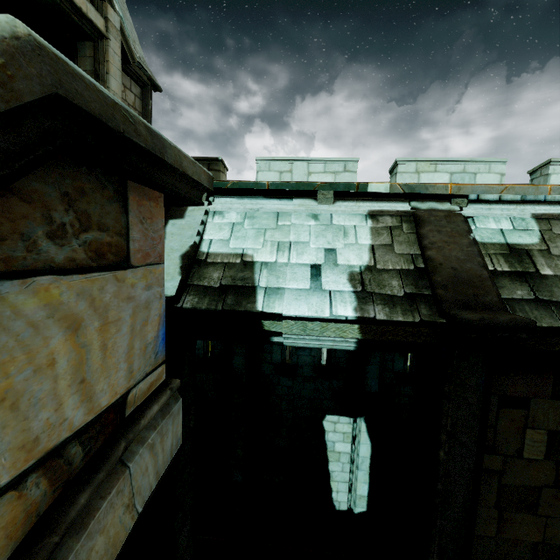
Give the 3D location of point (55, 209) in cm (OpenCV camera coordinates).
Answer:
(-98, -31, 122)

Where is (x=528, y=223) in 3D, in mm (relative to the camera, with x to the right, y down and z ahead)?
(3331, -758, 3760)

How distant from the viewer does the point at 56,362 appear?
4.12 ft

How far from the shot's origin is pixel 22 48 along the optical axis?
2.97ft

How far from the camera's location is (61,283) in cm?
126

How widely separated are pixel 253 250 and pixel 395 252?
6.17 feet

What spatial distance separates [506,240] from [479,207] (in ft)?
1.94

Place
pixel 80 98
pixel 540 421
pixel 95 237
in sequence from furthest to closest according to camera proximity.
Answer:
pixel 540 421 → pixel 95 237 → pixel 80 98

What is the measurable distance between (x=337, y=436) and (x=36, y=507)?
773cm

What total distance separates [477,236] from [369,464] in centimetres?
655

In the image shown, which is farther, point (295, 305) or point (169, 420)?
point (295, 305)

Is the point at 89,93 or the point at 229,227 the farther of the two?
the point at 229,227

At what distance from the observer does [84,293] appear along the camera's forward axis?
140 cm

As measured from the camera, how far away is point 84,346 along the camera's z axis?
1413mm

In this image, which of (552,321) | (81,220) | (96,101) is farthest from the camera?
(552,321)

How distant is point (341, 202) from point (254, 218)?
1.34m

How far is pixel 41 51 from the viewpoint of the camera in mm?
969

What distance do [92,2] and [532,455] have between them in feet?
39.1

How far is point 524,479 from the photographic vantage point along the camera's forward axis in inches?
135

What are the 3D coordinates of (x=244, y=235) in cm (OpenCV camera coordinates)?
(-50, -62, 393)

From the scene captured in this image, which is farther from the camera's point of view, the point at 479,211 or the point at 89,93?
the point at 479,211

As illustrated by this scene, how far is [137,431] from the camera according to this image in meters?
1.70

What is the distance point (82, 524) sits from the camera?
51.3 inches
